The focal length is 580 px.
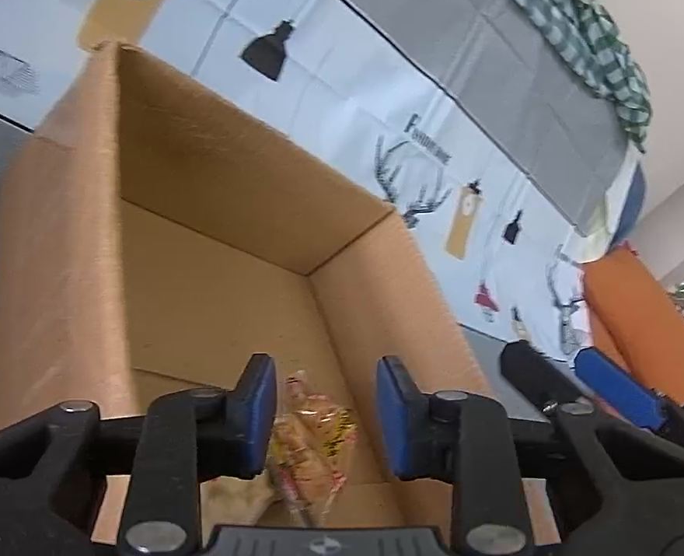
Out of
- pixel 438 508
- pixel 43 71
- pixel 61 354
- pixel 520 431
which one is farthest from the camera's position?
pixel 43 71

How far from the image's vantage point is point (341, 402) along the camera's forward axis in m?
0.438

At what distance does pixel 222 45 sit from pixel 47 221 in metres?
0.383

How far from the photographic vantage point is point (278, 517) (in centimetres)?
32.0

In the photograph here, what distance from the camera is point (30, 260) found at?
0.785 feet

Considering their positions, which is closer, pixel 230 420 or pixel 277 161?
pixel 230 420

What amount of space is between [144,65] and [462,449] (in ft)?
0.935

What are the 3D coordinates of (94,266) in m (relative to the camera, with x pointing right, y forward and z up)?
(-0.087, 0.190, 0.003)

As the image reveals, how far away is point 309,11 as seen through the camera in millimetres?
590

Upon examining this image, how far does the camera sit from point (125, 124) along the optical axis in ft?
1.069

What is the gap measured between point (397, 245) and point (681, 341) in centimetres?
119.2

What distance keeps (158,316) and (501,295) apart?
31.15 inches

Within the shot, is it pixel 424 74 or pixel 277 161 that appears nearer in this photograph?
pixel 277 161

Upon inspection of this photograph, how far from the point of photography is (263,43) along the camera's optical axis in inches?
22.94

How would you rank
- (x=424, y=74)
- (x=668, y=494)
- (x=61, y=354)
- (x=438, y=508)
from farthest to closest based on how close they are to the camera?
(x=424, y=74)
(x=438, y=508)
(x=61, y=354)
(x=668, y=494)

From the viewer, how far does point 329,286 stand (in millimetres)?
501

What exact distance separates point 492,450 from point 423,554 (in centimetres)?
2.9

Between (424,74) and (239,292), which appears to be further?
(424,74)

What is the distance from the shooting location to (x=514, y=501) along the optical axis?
71mm

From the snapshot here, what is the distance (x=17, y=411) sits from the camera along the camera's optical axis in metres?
0.204

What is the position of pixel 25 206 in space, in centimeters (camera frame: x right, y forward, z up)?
(-16.6, 27.1, 3.5)

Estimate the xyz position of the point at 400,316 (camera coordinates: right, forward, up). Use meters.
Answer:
(0.046, 0.451, -0.030)

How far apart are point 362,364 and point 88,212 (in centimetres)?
29.0
